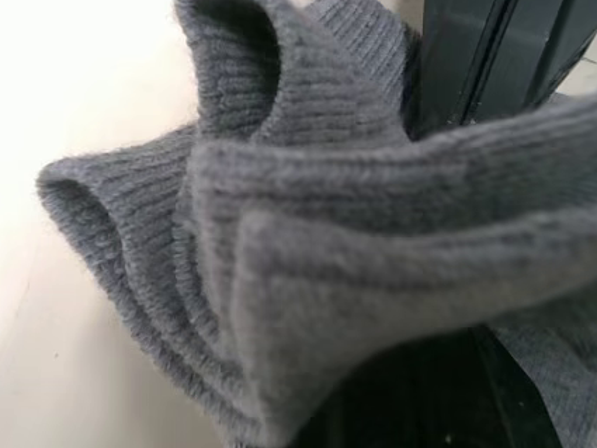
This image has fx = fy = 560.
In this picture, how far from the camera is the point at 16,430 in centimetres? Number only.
10.5

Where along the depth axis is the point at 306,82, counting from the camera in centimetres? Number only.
6.0

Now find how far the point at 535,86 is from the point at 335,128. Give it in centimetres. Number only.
4.8

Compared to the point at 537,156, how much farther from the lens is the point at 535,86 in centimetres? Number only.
4.0

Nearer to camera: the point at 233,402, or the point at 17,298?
point at 233,402

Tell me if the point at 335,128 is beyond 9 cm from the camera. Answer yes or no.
No

